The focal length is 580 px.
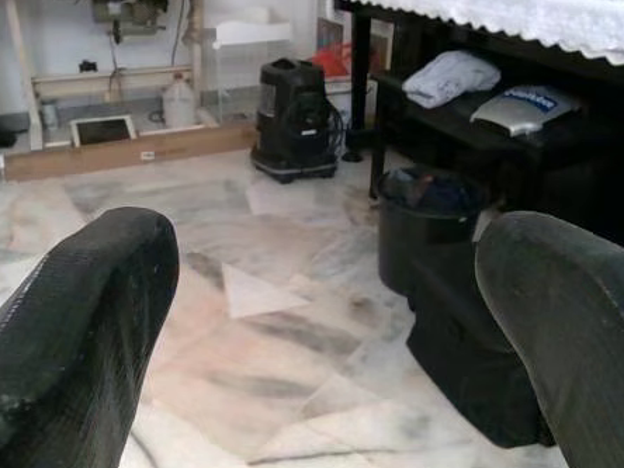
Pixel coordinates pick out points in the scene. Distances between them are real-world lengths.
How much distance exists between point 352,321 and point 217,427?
0.419m

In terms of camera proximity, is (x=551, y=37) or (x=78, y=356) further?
(x=551, y=37)

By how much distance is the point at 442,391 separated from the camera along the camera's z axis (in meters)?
1.203

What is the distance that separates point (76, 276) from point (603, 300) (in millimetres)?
65

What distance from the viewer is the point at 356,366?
1260 millimetres

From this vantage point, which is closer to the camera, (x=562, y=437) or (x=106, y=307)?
(x=106, y=307)

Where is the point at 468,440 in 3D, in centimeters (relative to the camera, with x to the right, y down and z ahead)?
(29.2, 38.4, 110.9)

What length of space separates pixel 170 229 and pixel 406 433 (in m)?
1.098

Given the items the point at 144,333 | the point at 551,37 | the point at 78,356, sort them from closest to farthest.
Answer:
1. the point at 78,356
2. the point at 144,333
3. the point at 551,37

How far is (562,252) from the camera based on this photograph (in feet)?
0.266

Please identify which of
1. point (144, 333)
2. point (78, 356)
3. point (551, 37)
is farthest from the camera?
point (551, 37)

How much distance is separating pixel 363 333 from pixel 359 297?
13.4cm

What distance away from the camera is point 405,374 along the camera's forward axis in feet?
4.073

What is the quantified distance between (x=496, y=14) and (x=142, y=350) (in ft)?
4.966

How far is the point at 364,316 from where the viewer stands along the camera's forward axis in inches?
55.08

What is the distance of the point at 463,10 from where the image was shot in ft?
4.848

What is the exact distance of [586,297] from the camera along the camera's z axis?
0.075m

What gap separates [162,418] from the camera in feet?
3.691

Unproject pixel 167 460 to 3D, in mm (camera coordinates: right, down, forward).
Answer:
(-260, 405, 1049)

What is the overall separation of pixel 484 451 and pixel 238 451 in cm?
45.1

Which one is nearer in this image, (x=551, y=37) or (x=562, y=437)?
(x=562, y=437)

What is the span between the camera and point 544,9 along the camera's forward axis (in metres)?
1.293

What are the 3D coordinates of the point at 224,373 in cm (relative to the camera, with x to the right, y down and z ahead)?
(-18.6, 29.1, 122.6)
